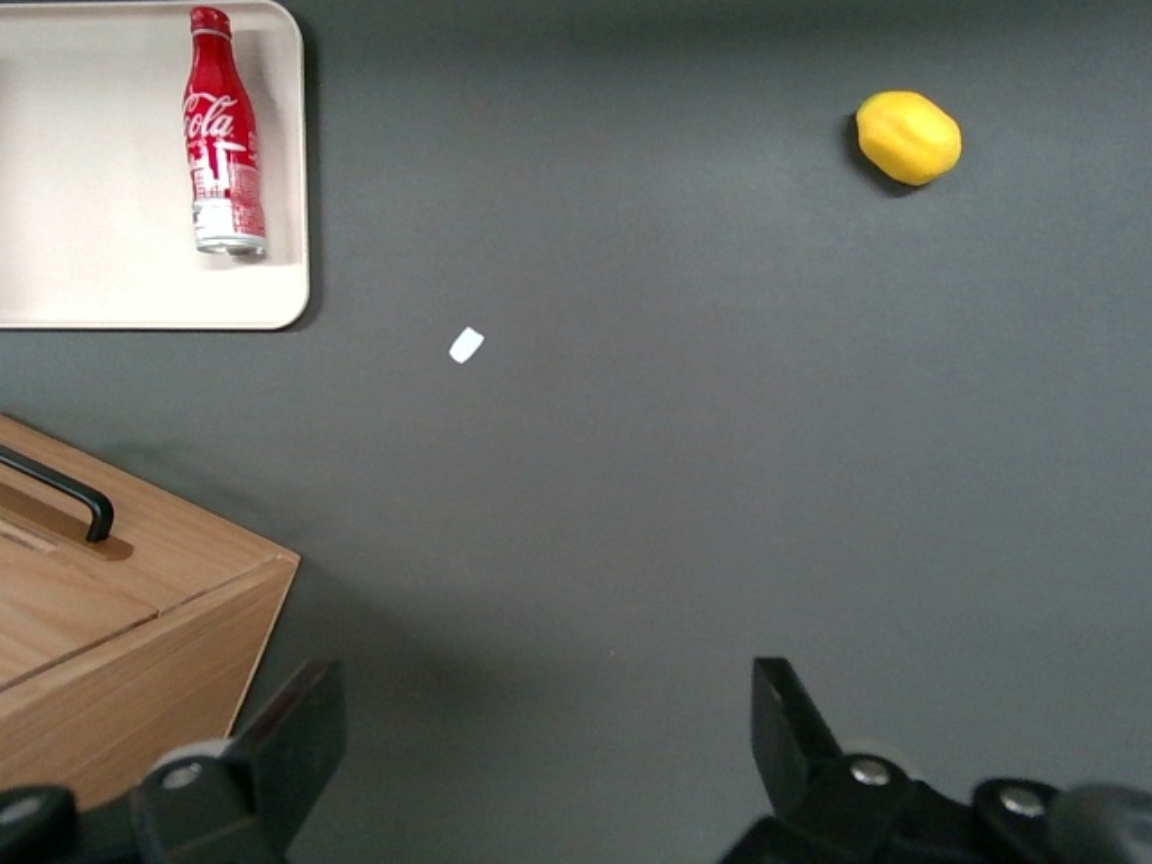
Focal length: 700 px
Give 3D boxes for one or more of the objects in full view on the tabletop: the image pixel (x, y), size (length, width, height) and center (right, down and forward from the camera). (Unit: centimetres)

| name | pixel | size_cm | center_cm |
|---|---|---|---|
| yellow lemon | [909, 137] | [7.7, 5.2, 4.8] | [24.6, -22.0, 52.1] |

